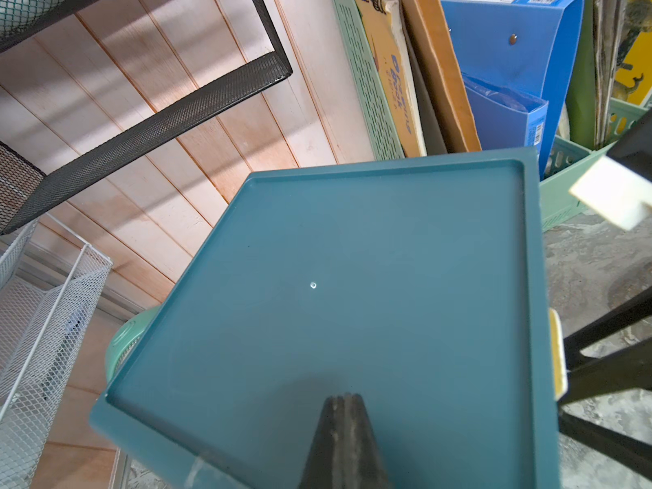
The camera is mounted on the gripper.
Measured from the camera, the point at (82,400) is 44 centimetres away.
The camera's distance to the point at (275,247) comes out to 17 centimetres.
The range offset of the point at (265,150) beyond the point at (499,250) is 34 centimetres.
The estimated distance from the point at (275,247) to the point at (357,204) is 6 centimetres.
